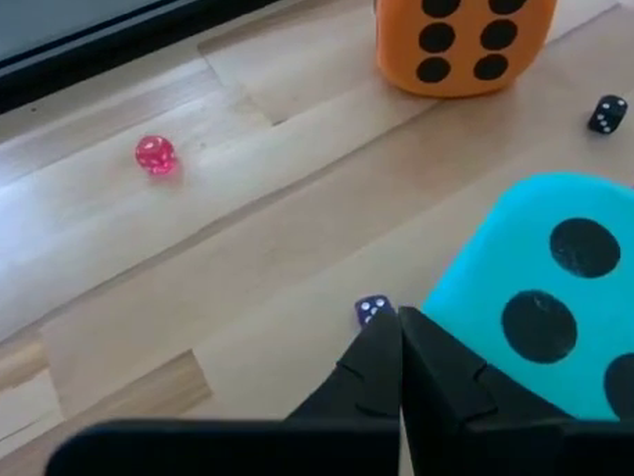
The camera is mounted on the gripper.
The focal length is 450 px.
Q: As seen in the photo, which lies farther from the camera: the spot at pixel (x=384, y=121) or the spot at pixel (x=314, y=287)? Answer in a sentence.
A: When the spot at pixel (x=384, y=121) and the spot at pixel (x=314, y=287) are compared by camera distance, the farther is the spot at pixel (x=384, y=121).
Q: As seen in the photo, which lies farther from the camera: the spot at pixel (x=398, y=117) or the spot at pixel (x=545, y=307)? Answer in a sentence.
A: When the spot at pixel (x=398, y=117) and the spot at pixel (x=545, y=307) are compared by camera distance, the farther is the spot at pixel (x=398, y=117).
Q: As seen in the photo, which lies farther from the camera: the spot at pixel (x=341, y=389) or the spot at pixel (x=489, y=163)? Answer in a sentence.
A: When the spot at pixel (x=341, y=389) and the spot at pixel (x=489, y=163) are compared by camera distance, the farther is the spot at pixel (x=489, y=163).
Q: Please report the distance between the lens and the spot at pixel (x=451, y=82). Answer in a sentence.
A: The distance from the camera to the spot at pixel (x=451, y=82) is 22.8 centimeters.
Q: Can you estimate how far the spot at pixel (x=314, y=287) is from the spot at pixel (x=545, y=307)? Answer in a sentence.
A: The direct distance between the spot at pixel (x=545, y=307) and the spot at pixel (x=314, y=287) works out to 11.1 centimeters.
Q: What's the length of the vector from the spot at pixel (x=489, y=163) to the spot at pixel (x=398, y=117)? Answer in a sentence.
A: The spot at pixel (x=398, y=117) lies at a distance from the spot at pixel (x=489, y=163) of about 5.4 centimeters.
